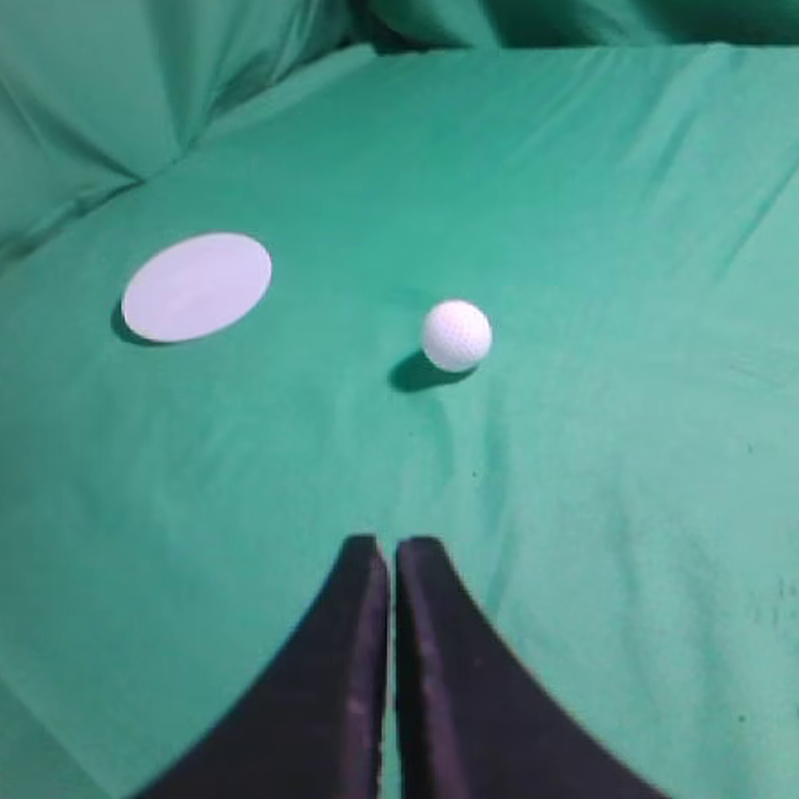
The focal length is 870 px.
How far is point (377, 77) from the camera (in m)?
0.94
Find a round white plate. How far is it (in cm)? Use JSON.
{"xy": [198, 286], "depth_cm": 69.3}
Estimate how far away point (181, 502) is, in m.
0.51
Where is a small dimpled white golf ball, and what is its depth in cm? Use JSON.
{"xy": [455, 327], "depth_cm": 49.7}
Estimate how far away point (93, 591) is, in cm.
47.6
